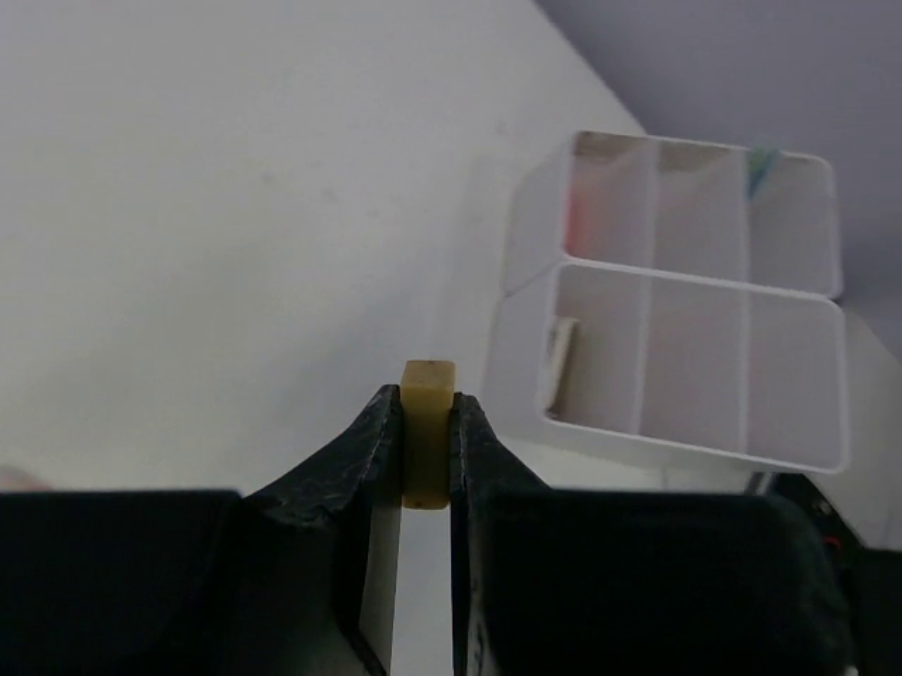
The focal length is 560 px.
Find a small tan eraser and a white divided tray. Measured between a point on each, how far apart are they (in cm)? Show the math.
Small tan eraser: at (427, 383), depth ~ 12.8 cm
White divided tray: at (696, 285), depth ~ 31.1 cm
Offset across the image ~ 15.0 cm
Depth offset = 31.1 - 12.8 = 18.3 cm
Straight-line distance = sqrt(offset across the image**2 + depth offset**2) = sqrt(15.0**2 + 18.3**2) = 23.7 cm
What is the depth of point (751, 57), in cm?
43.7
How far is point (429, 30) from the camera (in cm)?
40.7
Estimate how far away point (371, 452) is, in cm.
9.9
